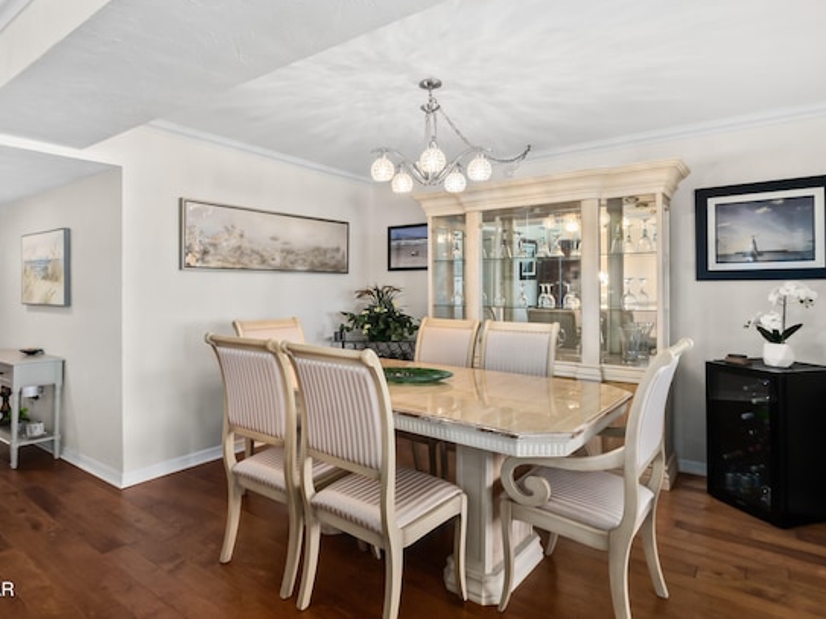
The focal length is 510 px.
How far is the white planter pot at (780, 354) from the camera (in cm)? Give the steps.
Opposite edges: (762, 354), (794, 354)
True size: about 17.7 cm
Size in pixels = 794 - 762 = 32 px
Depth = focal length * true size / size in pixels = 510 * 17.7 / 32 = 282.1 cm
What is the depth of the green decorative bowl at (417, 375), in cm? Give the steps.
Opposite edges: (384, 375), (452, 375)
True size: about 35.0 cm
Size in pixels = 452 - 384 = 68 px
Depth = focal length * true size / size in pixels = 510 * 35.0 / 68 = 262.5 cm
